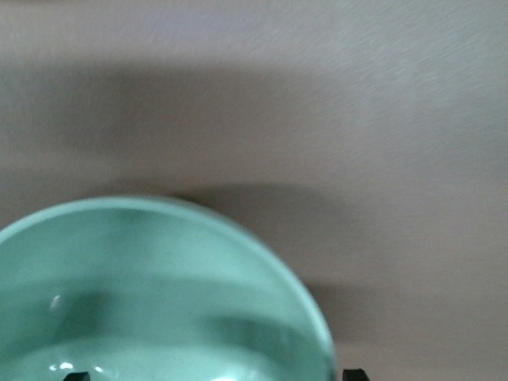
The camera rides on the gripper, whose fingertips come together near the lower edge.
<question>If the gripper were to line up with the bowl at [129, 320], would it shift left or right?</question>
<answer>left</answer>
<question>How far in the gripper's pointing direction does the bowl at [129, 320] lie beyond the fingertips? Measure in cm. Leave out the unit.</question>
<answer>2.7</answer>
